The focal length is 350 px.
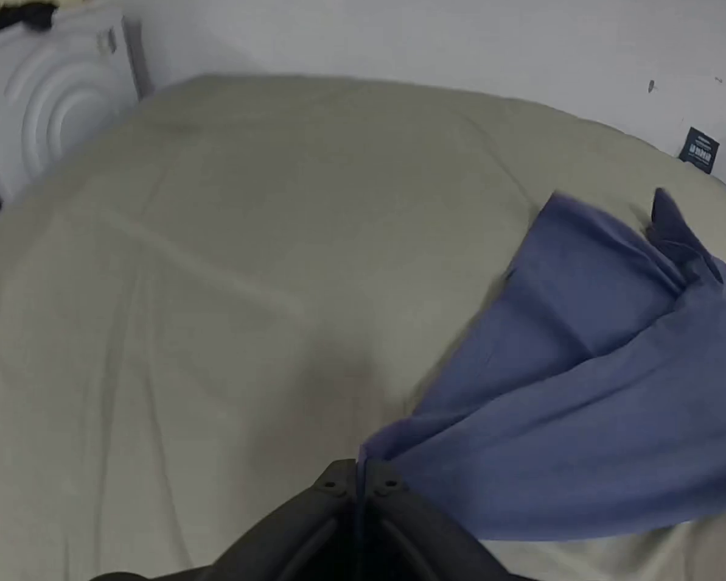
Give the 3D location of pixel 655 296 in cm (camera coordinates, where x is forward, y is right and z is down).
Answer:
(24.1, 26.6, -0.1)

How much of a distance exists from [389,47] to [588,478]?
3.314 ft

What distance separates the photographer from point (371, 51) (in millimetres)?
814

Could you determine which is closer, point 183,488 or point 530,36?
point 183,488

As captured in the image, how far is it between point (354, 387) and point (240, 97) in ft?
2.194

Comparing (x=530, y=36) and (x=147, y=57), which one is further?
(x=147, y=57)

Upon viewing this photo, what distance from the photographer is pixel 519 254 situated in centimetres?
28.5

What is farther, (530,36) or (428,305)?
(530,36)

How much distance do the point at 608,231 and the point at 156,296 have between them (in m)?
0.411

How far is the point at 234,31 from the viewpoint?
0.796 m

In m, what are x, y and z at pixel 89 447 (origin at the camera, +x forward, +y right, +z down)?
(0.157, -0.173, 0.094)

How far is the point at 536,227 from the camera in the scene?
0.307 meters

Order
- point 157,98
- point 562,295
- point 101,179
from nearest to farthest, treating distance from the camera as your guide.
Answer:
point 562,295, point 101,179, point 157,98

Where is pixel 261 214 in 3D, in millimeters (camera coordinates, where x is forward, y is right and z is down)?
(316, -96, -74)

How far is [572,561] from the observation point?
11.9 cm

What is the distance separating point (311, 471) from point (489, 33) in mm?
1035

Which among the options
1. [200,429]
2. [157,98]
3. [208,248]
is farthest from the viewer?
[157,98]

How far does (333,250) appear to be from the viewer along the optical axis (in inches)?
11.10

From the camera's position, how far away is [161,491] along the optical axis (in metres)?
0.148

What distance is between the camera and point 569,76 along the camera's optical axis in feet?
2.462

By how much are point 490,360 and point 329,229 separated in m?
0.175

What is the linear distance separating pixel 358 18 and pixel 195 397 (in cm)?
98.4

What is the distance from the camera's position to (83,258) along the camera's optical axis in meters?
0.272
